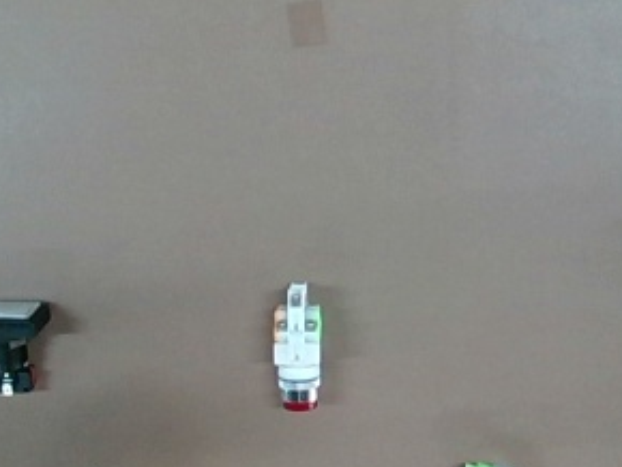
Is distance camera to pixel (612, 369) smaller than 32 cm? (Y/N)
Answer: N
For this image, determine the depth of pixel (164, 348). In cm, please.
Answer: 57.3 cm
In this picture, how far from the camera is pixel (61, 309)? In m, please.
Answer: 0.574 m
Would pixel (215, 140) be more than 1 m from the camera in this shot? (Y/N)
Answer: N
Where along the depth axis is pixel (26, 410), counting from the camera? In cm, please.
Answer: 58.3 cm
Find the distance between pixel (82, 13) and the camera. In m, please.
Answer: 0.550 m
